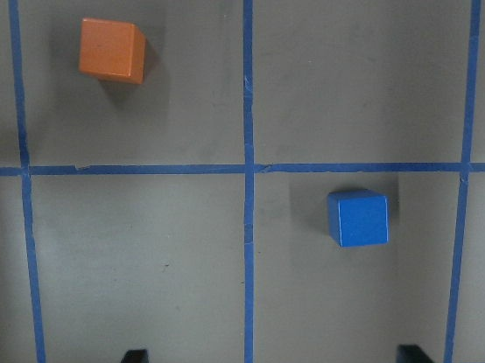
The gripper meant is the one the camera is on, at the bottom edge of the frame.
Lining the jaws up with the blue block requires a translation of 10.3 cm to the right and 2.7 cm up.
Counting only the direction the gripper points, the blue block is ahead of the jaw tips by 24.6 cm.
